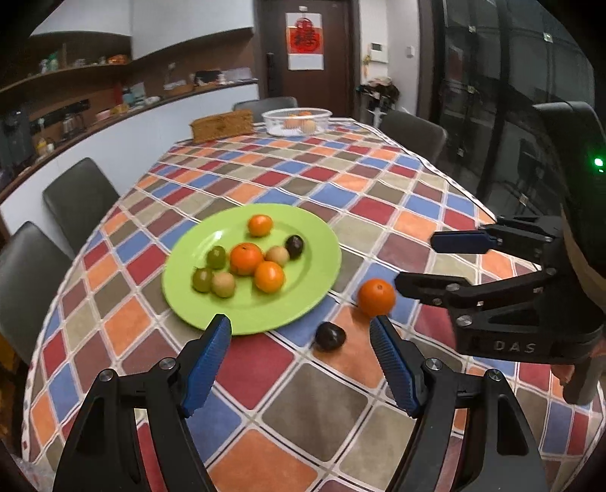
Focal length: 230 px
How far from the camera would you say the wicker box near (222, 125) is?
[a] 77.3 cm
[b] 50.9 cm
a
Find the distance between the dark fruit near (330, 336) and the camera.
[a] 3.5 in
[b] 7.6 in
b
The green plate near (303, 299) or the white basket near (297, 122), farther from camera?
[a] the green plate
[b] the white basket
b
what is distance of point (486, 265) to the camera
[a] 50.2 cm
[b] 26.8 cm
b
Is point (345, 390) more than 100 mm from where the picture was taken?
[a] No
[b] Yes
b
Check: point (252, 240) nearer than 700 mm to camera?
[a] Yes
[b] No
a
